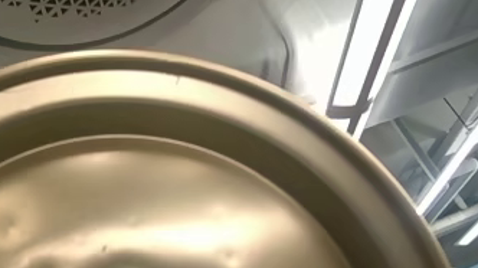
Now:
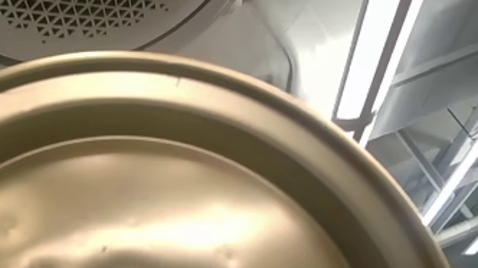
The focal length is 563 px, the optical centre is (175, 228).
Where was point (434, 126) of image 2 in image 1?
[430, 115]
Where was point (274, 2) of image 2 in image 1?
out of view
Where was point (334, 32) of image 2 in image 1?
[332, 18]
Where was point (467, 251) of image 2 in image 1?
[460, 242]
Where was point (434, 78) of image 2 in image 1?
[431, 66]
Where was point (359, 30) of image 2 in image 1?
[357, 16]
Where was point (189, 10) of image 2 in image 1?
out of view
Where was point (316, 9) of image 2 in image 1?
out of view
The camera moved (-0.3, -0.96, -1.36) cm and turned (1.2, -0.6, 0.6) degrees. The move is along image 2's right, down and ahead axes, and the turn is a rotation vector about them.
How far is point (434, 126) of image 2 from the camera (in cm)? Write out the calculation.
Match in image 1: (430, 115)
Lens distortion: small
Corrected for the turn = (430, 115) rotated by (-1.2, 0.6, -0.6) degrees = (435, 124)
Disparity in y = 124 - 126 = -2 px, too small to triangulate
Depth by eye ≈ 432.1 cm
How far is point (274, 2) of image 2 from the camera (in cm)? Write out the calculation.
Match in image 1: out of view, so can't triangulate
Depth by eye ≈ 227.3 cm
